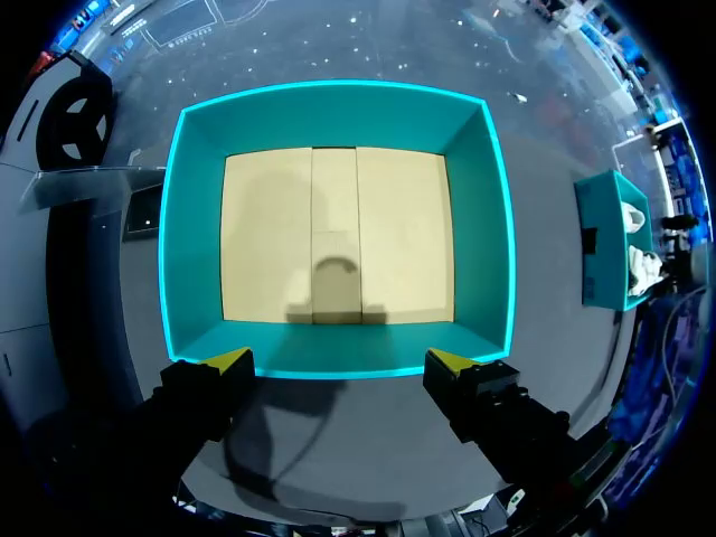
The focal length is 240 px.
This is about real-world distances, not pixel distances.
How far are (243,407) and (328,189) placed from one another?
1.288 ft

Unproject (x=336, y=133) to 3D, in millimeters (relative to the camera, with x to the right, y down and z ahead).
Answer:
(-17, -186, 295)

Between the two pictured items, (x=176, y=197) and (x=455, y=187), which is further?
(x=455, y=187)

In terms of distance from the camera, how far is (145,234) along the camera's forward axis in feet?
1.07

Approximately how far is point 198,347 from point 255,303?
11.9cm

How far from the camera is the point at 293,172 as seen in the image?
1.075ft

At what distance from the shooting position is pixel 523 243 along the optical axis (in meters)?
0.34

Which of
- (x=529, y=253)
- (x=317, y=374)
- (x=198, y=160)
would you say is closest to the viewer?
(x=317, y=374)

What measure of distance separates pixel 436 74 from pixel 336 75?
207mm

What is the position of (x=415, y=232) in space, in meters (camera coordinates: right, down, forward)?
(0.098, -0.050, 0.335)

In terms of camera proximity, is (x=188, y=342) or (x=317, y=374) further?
(x=188, y=342)

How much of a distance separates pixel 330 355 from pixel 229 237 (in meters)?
0.23

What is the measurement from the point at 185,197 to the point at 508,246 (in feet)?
1.21

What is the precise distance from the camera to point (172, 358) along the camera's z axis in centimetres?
19.3

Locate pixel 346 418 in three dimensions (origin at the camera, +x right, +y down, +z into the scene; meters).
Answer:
(-0.003, 0.255, 0.338)

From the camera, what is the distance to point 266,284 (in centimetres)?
32.9

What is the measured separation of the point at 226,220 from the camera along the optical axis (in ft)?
1.07

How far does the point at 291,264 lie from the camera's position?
12.98 inches

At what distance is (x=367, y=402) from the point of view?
0.34m

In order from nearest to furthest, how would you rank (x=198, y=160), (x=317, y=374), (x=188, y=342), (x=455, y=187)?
(x=317, y=374) → (x=188, y=342) → (x=198, y=160) → (x=455, y=187)

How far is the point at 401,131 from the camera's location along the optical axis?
28.4 centimetres

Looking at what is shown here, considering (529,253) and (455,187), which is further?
(529,253)

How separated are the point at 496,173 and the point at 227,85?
19.71 inches
